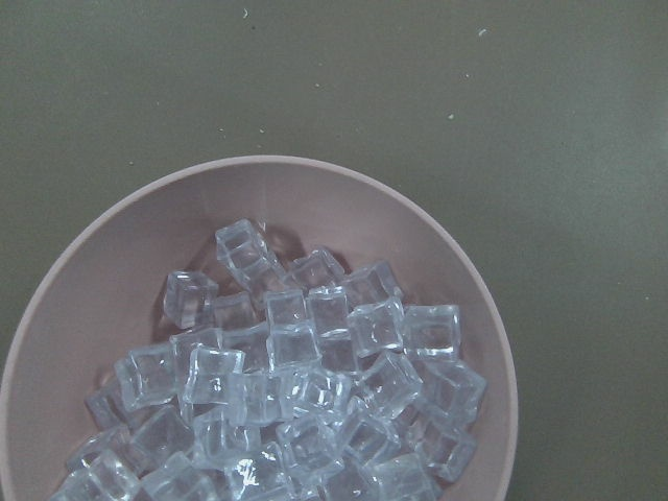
how wide the ice at (191, 291) is?
2.3 cm.
